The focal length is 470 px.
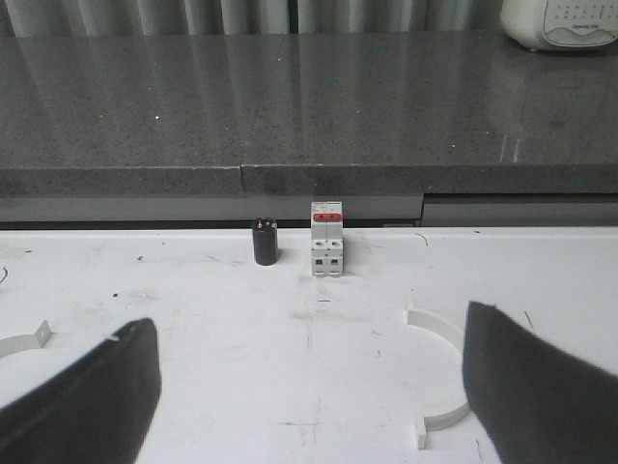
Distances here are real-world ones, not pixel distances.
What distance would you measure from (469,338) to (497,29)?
3.576 ft

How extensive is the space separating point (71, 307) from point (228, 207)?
0.213m

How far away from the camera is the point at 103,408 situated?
0.088 meters

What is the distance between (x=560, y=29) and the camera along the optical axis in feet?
2.735

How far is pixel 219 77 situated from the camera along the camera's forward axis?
838mm

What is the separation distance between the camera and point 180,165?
0.577 m

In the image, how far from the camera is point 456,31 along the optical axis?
40.96 inches

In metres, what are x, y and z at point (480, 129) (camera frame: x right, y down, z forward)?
(0.231, -0.121, 0.633)

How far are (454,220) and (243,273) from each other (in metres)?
0.279

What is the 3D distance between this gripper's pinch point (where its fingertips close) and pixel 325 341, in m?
0.364

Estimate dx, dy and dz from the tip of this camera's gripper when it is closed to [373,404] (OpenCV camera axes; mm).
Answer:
(55, 126, 295)

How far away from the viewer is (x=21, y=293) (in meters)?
0.539

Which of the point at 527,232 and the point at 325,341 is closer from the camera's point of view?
the point at 325,341

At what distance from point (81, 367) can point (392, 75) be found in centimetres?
80.0

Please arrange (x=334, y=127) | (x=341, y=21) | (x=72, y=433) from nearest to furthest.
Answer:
(x=72, y=433), (x=334, y=127), (x=341, y=21)

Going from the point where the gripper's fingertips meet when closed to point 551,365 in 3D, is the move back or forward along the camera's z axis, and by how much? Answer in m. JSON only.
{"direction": "back", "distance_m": 0.031}

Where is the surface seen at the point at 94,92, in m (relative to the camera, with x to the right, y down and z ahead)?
(-0.350, -0.212, 0.792)

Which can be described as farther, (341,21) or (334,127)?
(341,21)

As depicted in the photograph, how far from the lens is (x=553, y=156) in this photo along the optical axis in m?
0.567

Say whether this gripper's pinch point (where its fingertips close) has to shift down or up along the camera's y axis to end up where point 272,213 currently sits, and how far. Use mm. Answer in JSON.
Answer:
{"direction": "up", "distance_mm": 42}

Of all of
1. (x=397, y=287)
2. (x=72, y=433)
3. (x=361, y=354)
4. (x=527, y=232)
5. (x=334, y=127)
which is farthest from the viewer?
(x=334, y=127)

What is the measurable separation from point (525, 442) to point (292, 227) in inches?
21.56

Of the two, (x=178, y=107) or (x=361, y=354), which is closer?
(x=361, y=354)

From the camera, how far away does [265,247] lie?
0.552 metres

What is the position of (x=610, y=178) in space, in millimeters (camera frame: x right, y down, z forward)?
(353, -49, 556)

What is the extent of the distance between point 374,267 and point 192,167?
0.248 m

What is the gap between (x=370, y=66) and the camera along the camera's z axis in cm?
86.4
